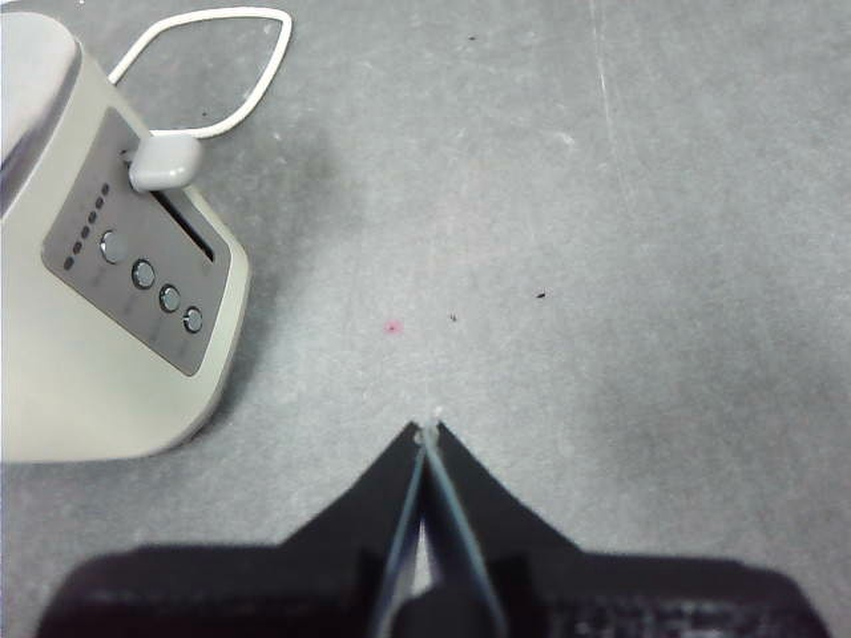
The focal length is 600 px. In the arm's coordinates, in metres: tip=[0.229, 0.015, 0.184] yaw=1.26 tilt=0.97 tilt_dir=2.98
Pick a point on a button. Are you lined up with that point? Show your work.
Button: at (113, 245)
Going straight down, the gripper lands at: (512, 578)
Error right in the image ≈ -0.147 m
Error up in the image ≈ 0.112 m
Image right, in the arm's axes = (cos(yaw), sin(yaw)) = (cos(1.26), sin(1.26)) = (0.306, 0.952)
Image up, in the arm's axes = (-sin(yaw), cos(yaw)) = (-0.952, 0.306)
Move = error right · image right + error up · image up = -0.147 · (0.306, 0.952) + 0.112 · (-0.952, 0.306) = (-0.152, -0.106) m
Target = tip + move = (0.229, 0.015) + (-0.152, -0.106) = (0.077, -0.091) m
Length of the move = √((-0.152)² + (-0.106)²) = 0.185 m
Lined up (within 0.02 m)? 0.185 ≥ 0.02, so no
